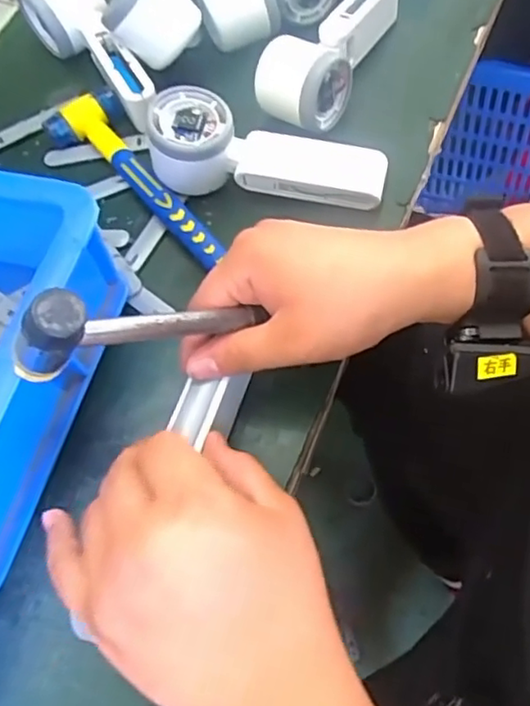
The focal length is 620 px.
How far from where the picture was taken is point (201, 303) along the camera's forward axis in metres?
0.34

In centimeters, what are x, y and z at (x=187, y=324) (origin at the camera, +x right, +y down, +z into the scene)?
(-3.8, -1.6, 32.8)

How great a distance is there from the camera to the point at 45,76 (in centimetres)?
54.9

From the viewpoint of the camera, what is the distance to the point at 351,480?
1083 mm

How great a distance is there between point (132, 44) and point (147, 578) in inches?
15.66

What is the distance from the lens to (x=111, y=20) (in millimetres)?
470

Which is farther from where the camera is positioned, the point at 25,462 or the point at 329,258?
the point at 25,462

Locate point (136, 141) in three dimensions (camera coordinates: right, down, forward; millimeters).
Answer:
(-97, -166, 494)

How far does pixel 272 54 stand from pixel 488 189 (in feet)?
2.76

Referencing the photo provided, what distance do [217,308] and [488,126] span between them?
2.930 ft

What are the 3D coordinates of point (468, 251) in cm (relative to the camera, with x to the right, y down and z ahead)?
(10.7, -5.4, 31.2)

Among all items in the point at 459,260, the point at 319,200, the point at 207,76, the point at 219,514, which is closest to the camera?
the point at 219,514

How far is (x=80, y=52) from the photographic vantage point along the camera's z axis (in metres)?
0.54

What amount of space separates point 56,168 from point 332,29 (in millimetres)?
239

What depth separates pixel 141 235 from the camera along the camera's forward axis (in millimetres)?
457

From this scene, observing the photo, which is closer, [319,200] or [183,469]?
[183,469]

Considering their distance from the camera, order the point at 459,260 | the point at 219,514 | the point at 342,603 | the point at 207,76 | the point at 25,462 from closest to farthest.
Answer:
1. the point at 219,514
2. the point at 459,260
3. the point at 25,462
4. the point at 207,76
5. the point at 342,603

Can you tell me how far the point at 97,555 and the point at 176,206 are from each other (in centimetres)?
25.4

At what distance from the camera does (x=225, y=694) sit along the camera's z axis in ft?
0.81

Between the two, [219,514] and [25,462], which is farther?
[25,462]

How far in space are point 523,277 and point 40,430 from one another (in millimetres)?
291

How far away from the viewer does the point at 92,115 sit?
491 millimetres

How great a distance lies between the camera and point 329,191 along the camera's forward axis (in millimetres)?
427
